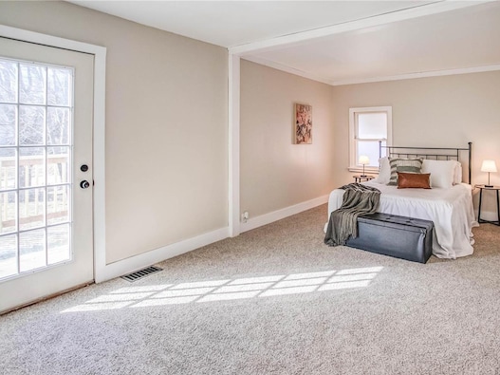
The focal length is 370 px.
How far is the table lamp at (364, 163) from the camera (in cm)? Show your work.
Edges: (364, 155), (364, 177)
Actual size ≈ 40.7 cm
Size in pixels = 177 - 155 = 22 px
Distance from the camera = focal length · actual size / size in pixels = 370 · 40.7 / 22 = 684.5 cm
